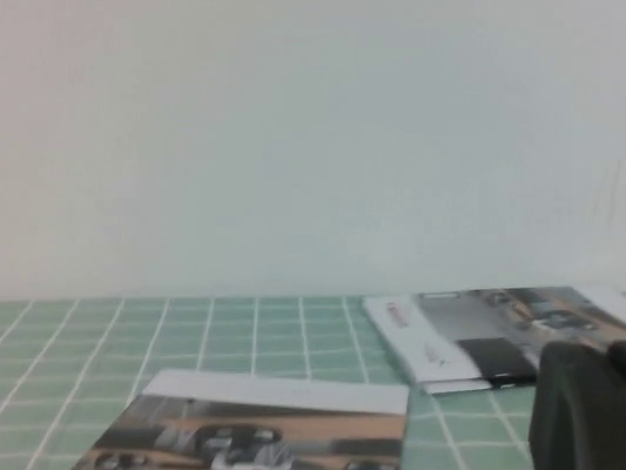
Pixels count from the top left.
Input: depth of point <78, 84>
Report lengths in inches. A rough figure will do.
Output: 29 inches
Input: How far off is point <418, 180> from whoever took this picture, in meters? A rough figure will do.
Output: 0.78 meters
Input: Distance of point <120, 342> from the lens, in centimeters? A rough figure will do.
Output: 68 centimeters
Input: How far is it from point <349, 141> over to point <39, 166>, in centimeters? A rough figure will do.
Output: 33 centimeters
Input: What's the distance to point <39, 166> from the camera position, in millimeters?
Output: 751 millimeters
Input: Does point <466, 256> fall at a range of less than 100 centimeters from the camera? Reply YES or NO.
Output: YES
